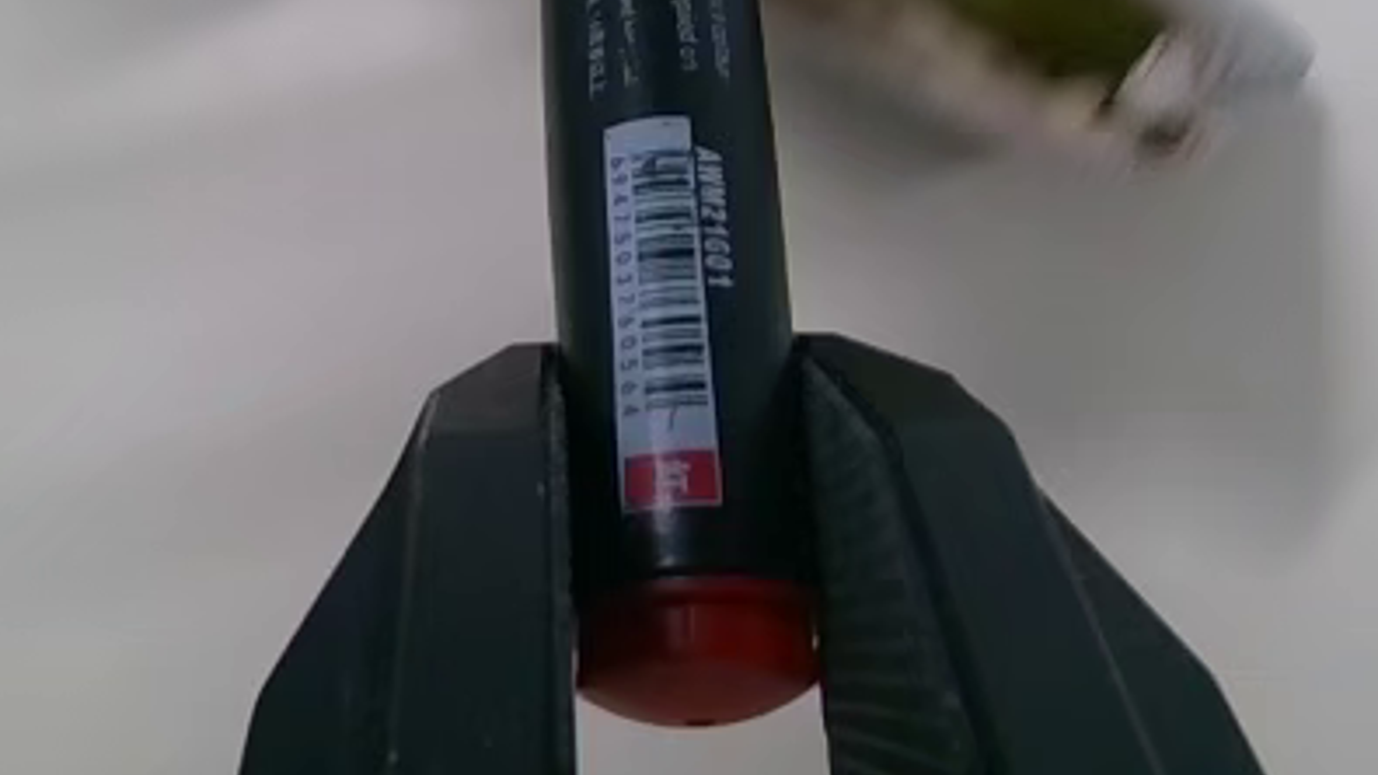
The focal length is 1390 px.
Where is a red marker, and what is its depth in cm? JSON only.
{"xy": [695, 612], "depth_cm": 8.0}
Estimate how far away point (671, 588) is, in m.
0.081
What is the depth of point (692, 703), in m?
0.083
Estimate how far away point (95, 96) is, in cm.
22.4
